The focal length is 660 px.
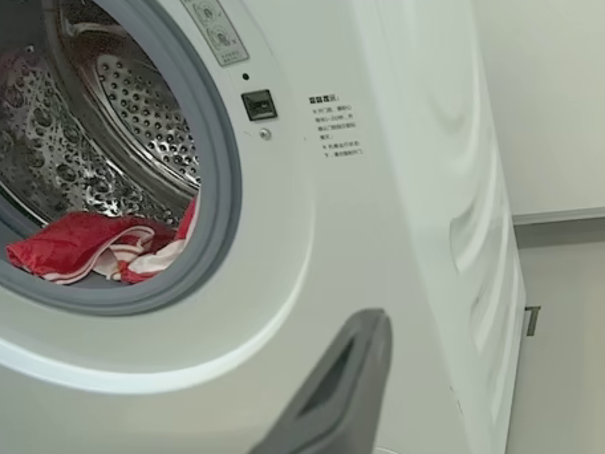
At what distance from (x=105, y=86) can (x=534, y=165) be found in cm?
63.7

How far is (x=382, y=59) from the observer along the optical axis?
0.473 metres

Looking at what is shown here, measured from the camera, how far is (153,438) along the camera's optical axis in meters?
0.694

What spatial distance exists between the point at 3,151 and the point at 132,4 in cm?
31.1

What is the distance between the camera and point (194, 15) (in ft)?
1.623

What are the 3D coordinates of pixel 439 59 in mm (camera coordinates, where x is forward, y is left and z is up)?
(610, -127, 157)

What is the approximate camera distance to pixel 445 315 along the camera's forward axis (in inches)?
21.31

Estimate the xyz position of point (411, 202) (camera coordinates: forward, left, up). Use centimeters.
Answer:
(49.3, -8.2, 1.9)

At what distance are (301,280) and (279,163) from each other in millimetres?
94

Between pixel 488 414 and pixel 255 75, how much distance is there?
1.302 feet

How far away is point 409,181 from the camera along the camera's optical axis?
1.616ft

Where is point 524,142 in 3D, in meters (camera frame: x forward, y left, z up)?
(1.044, -0.363, 0.143)

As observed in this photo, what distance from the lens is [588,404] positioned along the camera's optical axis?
0.743 metres

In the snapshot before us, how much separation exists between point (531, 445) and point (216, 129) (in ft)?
1.633

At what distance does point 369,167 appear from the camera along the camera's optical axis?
480 millimetres

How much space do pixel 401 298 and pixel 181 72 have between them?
0.230 metres

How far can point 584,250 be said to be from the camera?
108.0cm

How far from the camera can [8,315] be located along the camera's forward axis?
2.292ft
